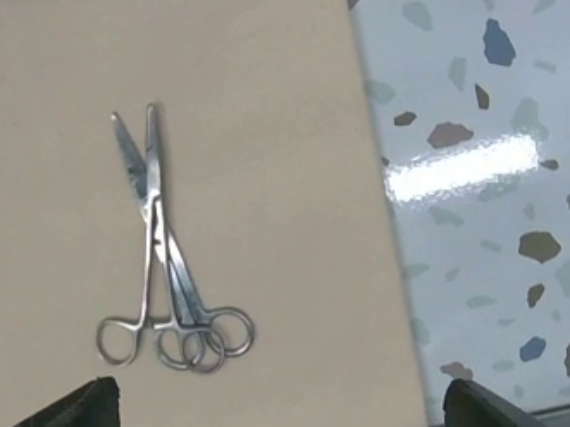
The horizontal offset in the image from the tool tip to the scissors is 44 mm to the left.
The z-distance from the camera to the scissors is 362 mm.
